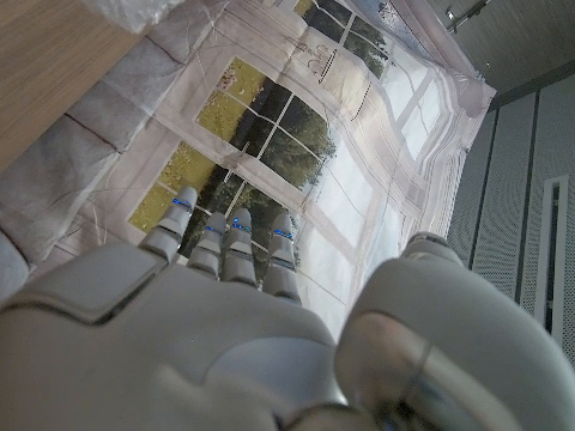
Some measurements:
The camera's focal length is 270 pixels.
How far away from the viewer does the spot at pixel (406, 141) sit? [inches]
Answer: About 29 in
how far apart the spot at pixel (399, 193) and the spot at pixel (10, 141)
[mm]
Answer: About 759 mm
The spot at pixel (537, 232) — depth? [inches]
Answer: About 55 in
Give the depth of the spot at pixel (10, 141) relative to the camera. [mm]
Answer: About 286 mm
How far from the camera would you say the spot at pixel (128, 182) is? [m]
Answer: About 0.39 m
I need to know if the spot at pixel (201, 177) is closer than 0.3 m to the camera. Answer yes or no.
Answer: No
